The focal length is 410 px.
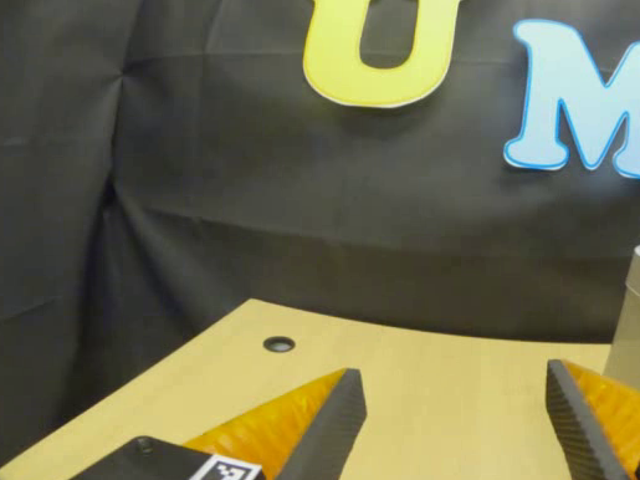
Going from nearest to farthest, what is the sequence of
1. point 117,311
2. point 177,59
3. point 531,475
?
point 531,475 → point 177,59 → point 117,311

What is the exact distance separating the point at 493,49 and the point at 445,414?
0.702 metres

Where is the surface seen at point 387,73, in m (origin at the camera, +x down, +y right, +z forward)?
(-0.344, 0.109, 0.662)

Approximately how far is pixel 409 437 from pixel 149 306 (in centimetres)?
80.1

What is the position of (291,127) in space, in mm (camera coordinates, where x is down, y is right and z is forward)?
(-242, -64, 745)

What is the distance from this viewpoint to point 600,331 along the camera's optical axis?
0.652 metres

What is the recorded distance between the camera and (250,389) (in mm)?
581

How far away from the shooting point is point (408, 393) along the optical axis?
0.567 meters

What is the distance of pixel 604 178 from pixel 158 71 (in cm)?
100.7

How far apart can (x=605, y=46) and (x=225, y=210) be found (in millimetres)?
865

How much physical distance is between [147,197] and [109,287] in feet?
1.096

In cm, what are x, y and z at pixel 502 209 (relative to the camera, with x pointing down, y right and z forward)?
(-6.0, 32.5, 65.4)

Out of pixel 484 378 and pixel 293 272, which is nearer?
pixel 484 378

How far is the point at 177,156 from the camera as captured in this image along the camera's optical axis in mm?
852

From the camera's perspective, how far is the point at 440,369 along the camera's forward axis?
62.5cm

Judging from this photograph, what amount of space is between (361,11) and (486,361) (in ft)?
2.555

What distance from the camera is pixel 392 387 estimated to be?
0.585 m

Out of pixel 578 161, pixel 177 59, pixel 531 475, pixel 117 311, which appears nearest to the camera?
pixel 531 475

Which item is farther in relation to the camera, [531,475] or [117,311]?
[117,311]

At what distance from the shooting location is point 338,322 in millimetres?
812

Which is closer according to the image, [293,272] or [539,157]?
[539,157]

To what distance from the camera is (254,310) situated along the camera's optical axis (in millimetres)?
865

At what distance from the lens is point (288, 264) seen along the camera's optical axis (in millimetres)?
827
